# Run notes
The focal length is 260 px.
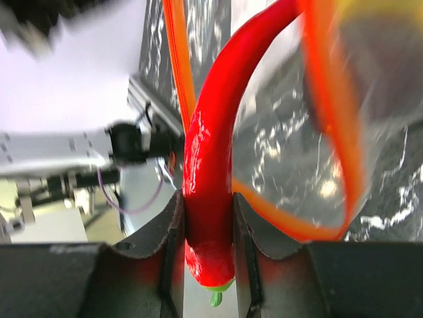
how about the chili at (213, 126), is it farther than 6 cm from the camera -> Yes.
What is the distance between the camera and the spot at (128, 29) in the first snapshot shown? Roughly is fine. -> 69 cm.
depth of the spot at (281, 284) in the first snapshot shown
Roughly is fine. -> 5 cm.
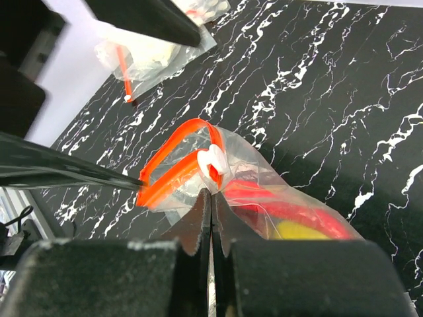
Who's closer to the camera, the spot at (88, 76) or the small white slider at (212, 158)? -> The small white slider at (212, 158).
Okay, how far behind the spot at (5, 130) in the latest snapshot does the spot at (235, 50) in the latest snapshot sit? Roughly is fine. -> 43 cm.
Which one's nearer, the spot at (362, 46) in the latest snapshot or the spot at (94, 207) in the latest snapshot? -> The spot at (362, 46) in the latest snapshot.
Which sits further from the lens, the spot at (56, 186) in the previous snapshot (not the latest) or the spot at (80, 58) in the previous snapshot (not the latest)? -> The spot at (56, 186) in the previous snapshot (not the latest).
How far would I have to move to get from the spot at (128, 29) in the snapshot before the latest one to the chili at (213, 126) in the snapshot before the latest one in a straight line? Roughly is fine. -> 70 cm.
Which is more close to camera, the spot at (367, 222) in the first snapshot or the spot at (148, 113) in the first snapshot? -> The spot at (367, 222) in the first snapshot.
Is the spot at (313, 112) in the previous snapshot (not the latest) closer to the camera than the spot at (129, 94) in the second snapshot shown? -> Yes.
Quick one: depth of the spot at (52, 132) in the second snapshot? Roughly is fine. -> 75 cm.
